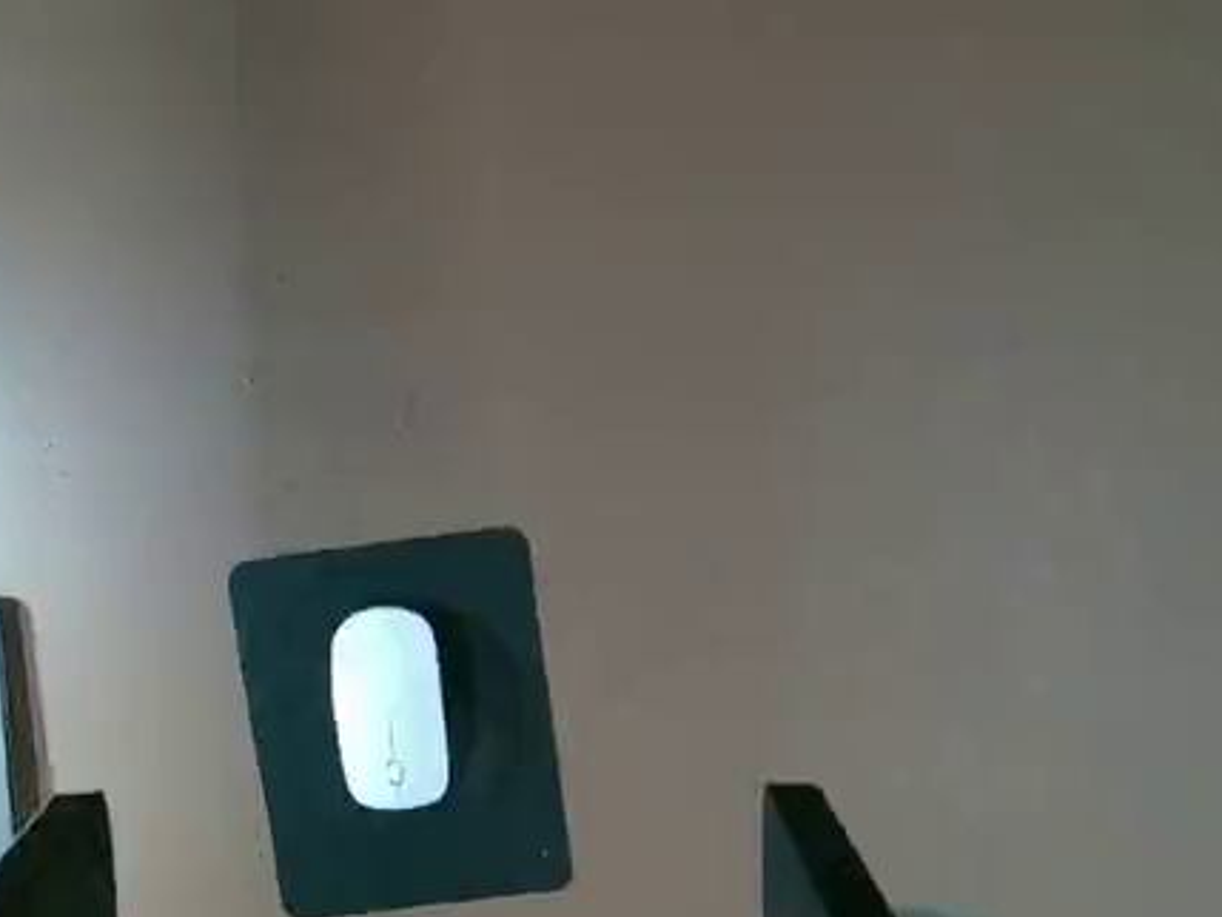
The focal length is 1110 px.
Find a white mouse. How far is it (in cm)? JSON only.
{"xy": [385, 659], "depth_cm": 58.4}
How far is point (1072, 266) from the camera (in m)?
0.579
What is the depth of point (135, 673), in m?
0.610
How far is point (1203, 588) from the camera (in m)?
0.595
